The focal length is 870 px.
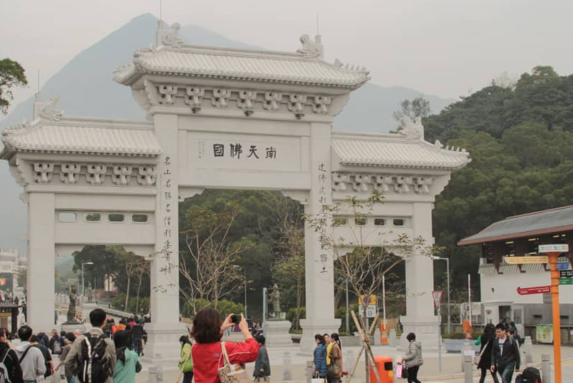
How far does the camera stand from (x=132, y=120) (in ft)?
98.5

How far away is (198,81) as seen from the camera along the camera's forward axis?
30.4m

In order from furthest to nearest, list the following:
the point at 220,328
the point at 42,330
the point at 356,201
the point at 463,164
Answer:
the point at 463,164 > the point at 42,330 > the point at 356,201 > the point at 220,328

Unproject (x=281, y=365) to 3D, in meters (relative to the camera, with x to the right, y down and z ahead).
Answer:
(-0.18, 5.99, 29.87)

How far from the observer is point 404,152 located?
110 ft

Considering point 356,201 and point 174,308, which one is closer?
point 356,201

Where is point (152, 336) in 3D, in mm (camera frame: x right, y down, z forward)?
(-4503, 4875, 29143)

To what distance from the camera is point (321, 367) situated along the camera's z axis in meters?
18.7

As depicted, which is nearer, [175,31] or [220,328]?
[220,328]

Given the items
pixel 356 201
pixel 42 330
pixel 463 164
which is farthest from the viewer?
pixel 463 164

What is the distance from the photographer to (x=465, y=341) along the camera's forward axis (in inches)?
1319

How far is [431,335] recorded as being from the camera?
33317mm

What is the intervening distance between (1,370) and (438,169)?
24.5 meters

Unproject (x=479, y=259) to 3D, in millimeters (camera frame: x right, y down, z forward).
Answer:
(12846, 4515, 58187)

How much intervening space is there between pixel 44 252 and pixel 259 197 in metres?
45.8

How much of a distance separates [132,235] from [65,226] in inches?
87.9

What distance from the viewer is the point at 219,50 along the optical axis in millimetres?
31766

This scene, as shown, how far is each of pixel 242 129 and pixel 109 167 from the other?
5.03 m

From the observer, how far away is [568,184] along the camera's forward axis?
60.7 metres

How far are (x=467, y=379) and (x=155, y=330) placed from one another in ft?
42.1

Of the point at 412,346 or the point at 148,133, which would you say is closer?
the point at 412,346

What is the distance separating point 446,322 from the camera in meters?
53.0

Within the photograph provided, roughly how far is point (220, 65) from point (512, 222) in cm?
2182
